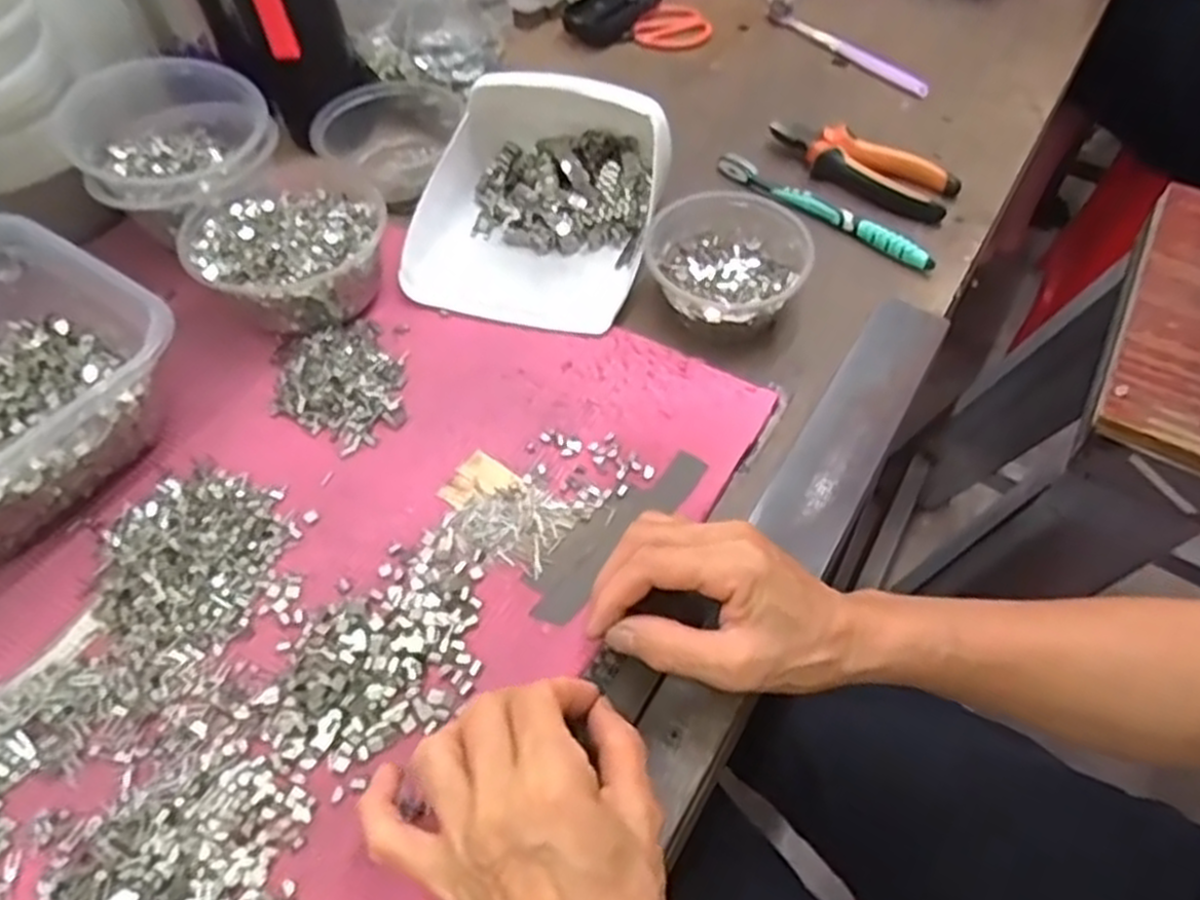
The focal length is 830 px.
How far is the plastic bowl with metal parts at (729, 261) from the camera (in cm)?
54.3
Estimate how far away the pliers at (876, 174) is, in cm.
64.4
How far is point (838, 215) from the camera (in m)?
0.611
